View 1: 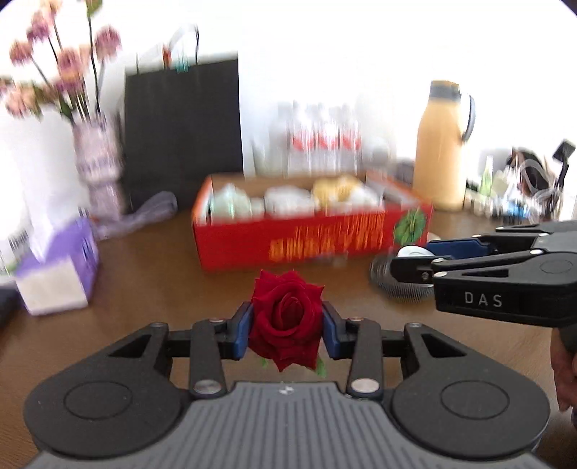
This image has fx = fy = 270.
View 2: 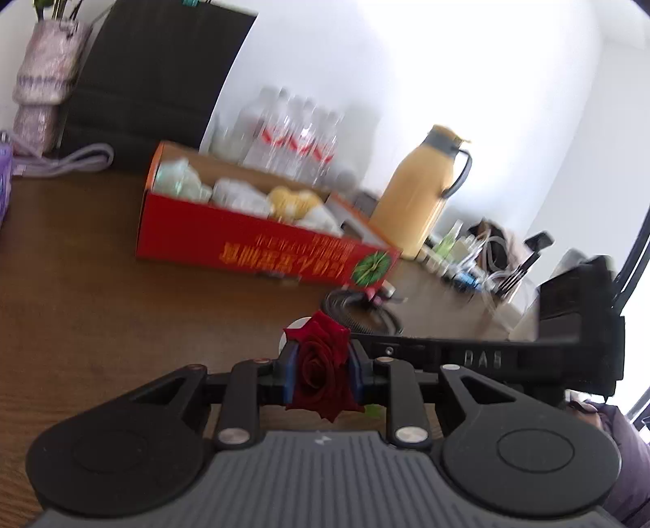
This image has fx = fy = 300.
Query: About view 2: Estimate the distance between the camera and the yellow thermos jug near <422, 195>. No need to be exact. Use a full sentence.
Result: The yellow thermos jug near <422, 195> appears at a camera distance of 62 centimetres.
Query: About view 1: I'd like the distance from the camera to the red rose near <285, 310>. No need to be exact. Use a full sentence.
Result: The red rose near <285, 310> lies at roughly 13 centimetres from the camera.
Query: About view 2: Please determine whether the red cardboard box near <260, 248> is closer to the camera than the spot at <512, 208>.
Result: yes
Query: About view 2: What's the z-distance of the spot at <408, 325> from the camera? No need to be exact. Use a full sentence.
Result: The range from the camera to the spot at <408, 325> is 39 centimetres.
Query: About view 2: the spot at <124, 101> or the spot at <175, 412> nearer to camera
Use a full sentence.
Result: Out of the spot at <124, 101> and the spot at <175, 412>, closest to the camera is the spot at <175, 412>.
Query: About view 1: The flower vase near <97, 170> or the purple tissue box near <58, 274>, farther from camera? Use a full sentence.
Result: Between the flower vase near <97, 170> and the purple tissue box near <58, 274>, the greater distance from the camera belongs to the flower vase.
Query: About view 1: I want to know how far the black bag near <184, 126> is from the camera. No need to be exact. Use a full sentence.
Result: The black bag near <184, 126> lies at roughly 48 centimetres from the camera.
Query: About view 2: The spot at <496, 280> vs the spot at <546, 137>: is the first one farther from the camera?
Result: no
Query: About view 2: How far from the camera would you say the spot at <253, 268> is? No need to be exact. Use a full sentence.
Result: The spot at <253, 268> sits 32 centimetres from the camera.
